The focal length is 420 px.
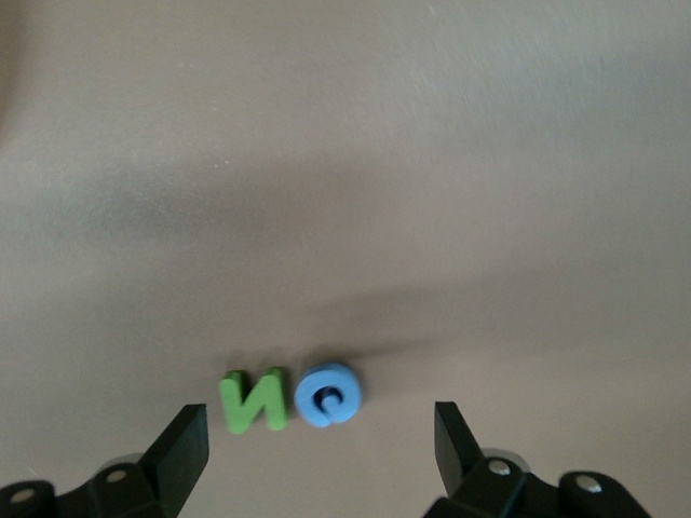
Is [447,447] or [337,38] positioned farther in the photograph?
[337,38]

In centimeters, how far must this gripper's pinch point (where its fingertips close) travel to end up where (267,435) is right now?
7.2

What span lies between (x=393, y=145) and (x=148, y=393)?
173 mm

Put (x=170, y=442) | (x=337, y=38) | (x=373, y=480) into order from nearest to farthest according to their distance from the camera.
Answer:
1. (x=170, y=442)
2. (x=337, y=38)
3. (x=373, y=480)

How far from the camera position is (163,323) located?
0.202 m

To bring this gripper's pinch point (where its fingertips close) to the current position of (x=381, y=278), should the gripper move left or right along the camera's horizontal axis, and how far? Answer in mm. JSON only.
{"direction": "right", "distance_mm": 26}

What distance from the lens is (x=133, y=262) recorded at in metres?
0.194

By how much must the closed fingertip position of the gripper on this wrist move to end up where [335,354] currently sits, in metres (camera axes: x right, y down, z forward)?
(0.004, -0.013, 0.043)

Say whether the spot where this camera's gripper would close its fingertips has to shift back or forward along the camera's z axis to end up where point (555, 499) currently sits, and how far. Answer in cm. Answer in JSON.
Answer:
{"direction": "back", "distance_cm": 6.4}

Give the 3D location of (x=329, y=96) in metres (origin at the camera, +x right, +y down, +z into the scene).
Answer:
(-0.008, -0.069, 0.175)

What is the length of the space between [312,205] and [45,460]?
0.202 m

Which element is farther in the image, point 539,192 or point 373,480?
point 373,480

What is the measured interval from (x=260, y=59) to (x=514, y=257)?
0.463 feet

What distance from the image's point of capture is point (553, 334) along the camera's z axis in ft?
0.668

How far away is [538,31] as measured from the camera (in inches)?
6.64

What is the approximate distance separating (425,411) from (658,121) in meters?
0.171

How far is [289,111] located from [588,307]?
0.166m

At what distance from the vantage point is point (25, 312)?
0.201 m

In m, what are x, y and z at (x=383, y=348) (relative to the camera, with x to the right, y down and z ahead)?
(0.018, 0.043, 0.206)

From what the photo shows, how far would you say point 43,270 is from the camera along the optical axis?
0.195 metres

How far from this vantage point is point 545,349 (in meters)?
0.206

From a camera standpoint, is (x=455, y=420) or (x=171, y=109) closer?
(x=455, y=420)

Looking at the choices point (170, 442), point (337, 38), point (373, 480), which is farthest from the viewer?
point (373, 480)

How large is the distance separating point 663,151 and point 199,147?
20.3 centimetres

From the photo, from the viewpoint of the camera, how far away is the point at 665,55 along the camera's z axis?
0.171 m

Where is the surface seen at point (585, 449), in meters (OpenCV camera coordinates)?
(0.127, 0.101, 0.222)

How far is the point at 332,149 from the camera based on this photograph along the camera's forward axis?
0.593 ft
